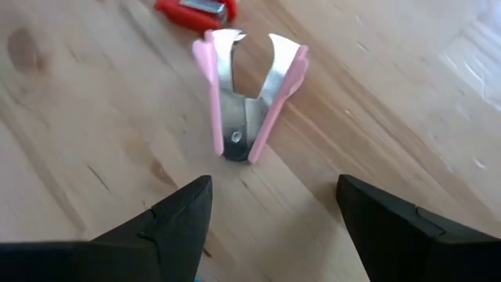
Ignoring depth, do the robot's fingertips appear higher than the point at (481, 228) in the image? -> Yes.
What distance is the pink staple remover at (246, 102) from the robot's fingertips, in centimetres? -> 4 cm.
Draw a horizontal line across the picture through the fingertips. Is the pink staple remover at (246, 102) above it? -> Yes.
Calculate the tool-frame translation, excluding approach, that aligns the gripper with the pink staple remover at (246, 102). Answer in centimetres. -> 1 cm to the left and 3 cm up.
